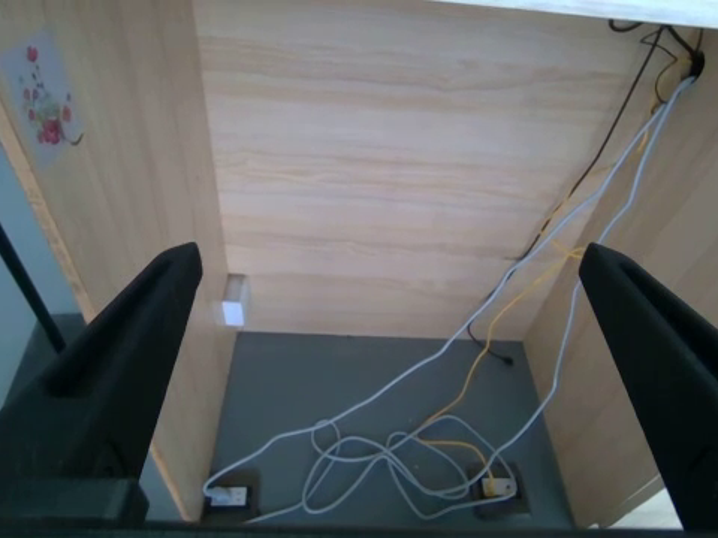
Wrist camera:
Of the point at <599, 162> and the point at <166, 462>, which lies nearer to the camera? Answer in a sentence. Of the point at <166, 462> and the point at <599, 162>, the one nearer the lens is the point at <166, 462>.
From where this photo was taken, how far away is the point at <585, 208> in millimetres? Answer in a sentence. Measured from the camera, the point at <585, 208> is 1016 mm away.
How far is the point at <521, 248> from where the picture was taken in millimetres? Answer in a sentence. Looking through the camera, the point at <521, 248> is about 1089 mm away.
